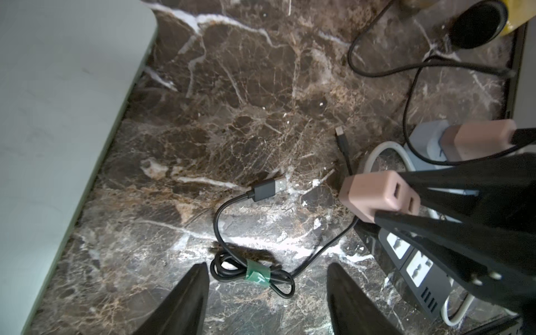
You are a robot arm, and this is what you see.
Compute the lateral displacement of the pink charger block at column 373, row 191 from the center of the fingertips.
My estimate is 0.082 meters to the right.
fingertips to the pink charger block at column 373, row 191, forward component along the gripper's pointing direction only?
Approximately 0.056 meters.
